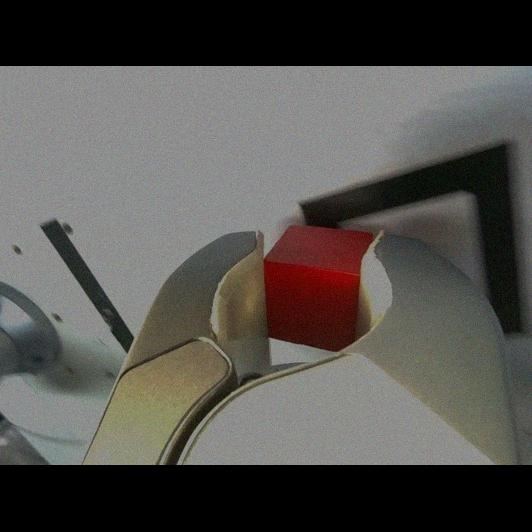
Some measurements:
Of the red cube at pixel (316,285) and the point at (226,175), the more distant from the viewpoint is the point at (226,175).
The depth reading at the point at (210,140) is 17.3 cm.
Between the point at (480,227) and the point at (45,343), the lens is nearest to the point at (480,227).
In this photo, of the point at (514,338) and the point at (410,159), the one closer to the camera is the point at (410,159).
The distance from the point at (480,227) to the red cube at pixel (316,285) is 9.7 cm.
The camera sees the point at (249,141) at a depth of 16.7 cm.
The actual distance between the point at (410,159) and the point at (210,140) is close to 10.1 cm.
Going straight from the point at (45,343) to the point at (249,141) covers 26.6 cm.
